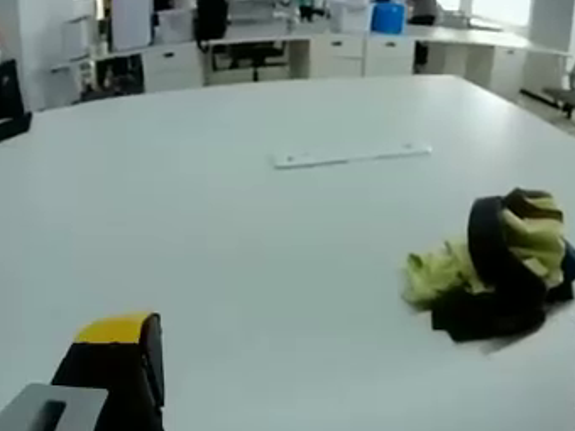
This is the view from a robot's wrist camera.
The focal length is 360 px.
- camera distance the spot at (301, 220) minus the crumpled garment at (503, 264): 191mm
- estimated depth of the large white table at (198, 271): 418mm
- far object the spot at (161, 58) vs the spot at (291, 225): The spot at (161, 58)
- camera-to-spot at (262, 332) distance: 340mm
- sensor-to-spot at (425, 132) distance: 718mm
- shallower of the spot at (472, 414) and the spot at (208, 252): The spot at (472, 414)
